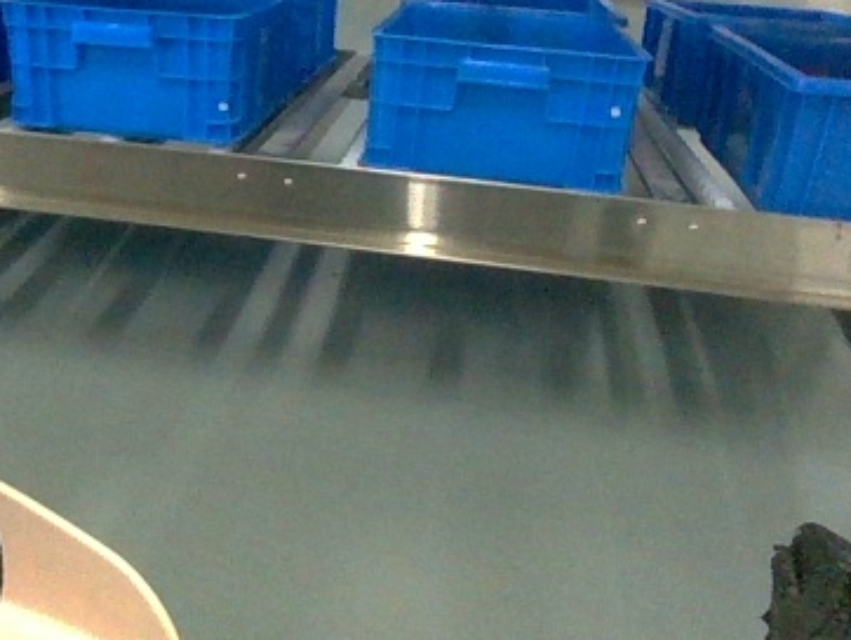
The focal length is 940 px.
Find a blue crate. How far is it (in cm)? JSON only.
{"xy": [485, 90], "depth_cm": 111.8}
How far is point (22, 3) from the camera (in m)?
1.195
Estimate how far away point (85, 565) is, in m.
0.275
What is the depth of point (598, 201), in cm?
108.6
